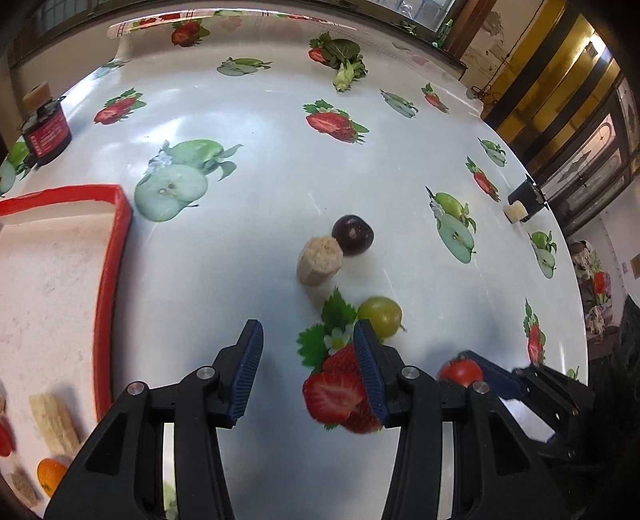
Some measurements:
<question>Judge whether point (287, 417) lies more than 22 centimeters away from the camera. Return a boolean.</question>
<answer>False</answer>
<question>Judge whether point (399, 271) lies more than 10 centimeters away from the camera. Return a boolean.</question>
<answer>True</answer>
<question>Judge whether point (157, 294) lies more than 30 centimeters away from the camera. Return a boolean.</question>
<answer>False</answer>
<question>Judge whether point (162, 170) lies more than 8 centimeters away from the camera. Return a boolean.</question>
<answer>True</answer>
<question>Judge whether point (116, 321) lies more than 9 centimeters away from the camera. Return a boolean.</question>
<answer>True</answer>
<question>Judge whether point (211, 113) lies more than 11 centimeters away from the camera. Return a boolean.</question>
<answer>True</answer>
